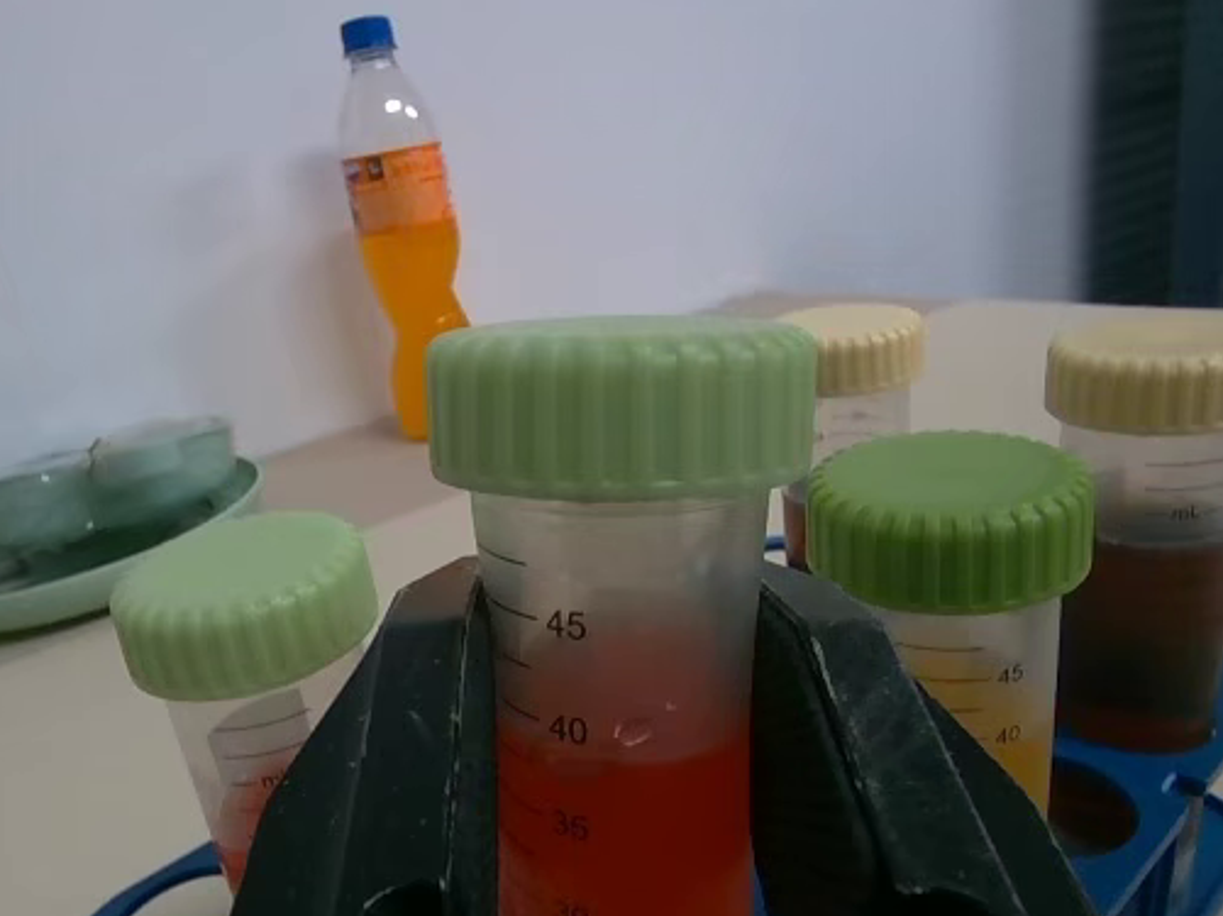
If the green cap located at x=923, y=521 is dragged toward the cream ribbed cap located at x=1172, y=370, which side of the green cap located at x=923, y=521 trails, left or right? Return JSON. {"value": "left"}
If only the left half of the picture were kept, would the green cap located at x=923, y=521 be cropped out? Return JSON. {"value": "yes"}
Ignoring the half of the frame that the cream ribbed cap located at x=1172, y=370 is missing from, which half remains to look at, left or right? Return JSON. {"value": "right"}
